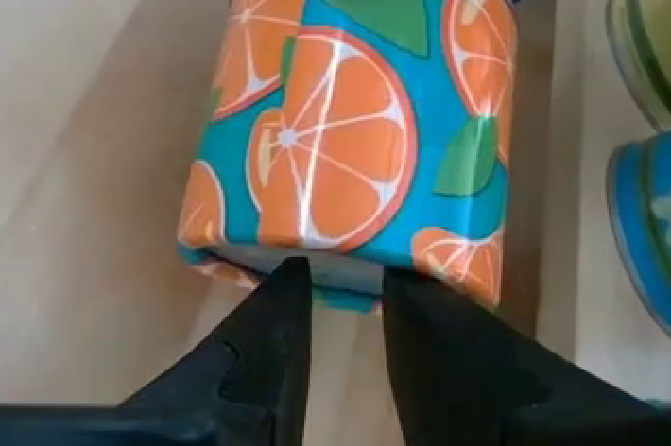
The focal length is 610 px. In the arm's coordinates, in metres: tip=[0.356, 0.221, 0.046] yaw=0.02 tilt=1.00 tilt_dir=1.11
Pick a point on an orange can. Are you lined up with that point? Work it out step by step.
Orange can: pixel (356, 131)
Spot straight below the gripper: (344, 279)
Gap right in the image ~ -0.014 m
Gap up in the image ~ 0.015 m
Image right, in the arm's axes = (cos(yaw), sin(yaw)) = (cos(0.02), sin(0.02)) = (1.000, 0.020)
Image up, in the arm's axes = (-sin(yaw), cos(yaw)) = (-0.020, 1.000)
Move = gap right * image right + gap up * image up = -0.014 * (1.000, 0.020) + 0.015 * (-0.020, 1.000) = (-0.014, 0.015) m
Goal = tip + move = (0.356, 0.221) + (-0.014, 0.015) = (0.342, 0.236) m
Length of the move = sqrt((-0.014)**2 + 0.015**2) = 0.021 m
Lined up (within 0.02 m)? 0.021 >= 0.02, so no
